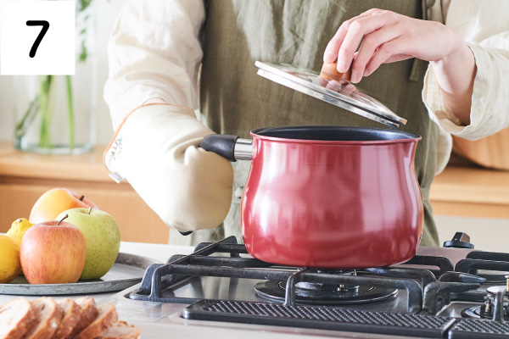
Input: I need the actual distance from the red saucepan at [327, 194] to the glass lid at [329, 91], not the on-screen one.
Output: Approximately 0.104 m.
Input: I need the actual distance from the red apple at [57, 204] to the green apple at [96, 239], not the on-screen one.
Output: Approximately 0.138 m.
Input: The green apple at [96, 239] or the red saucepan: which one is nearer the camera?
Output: The red saucepan.
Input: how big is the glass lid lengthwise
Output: I'd put the glass lid at 0.158 m.
